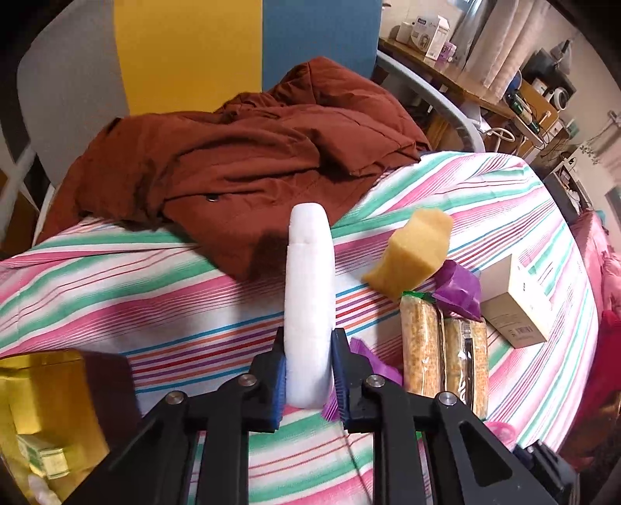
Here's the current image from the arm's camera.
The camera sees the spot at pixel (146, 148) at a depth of 128 mm.
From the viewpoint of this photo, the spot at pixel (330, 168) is 204 mm away.
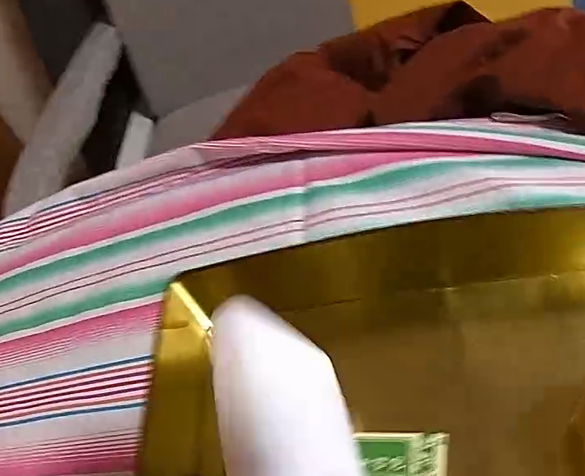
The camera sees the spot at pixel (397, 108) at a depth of 422 mm.
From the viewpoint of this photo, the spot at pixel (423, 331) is 247 mm away.
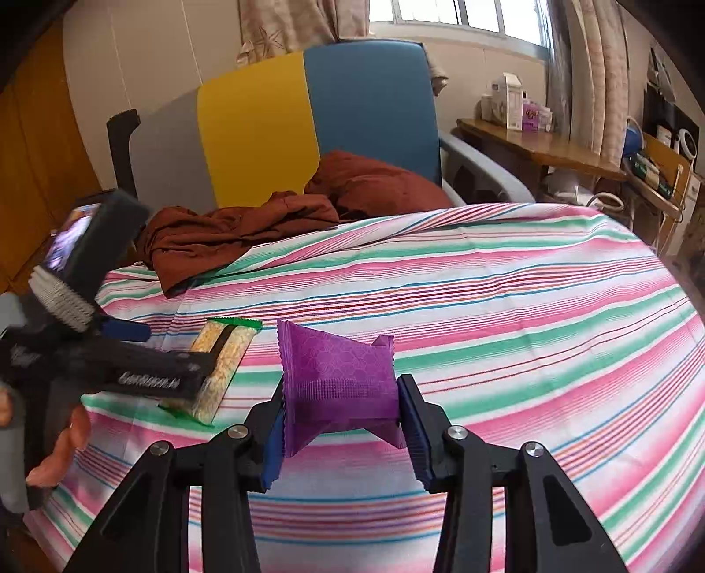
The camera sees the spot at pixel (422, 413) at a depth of 90 mm.
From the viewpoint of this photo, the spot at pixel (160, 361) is 123 mm away.
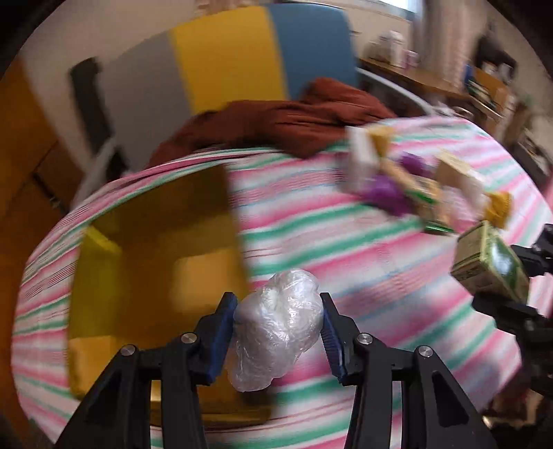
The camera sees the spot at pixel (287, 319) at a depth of 100 mm.
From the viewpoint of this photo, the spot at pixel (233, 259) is 237 mm away.
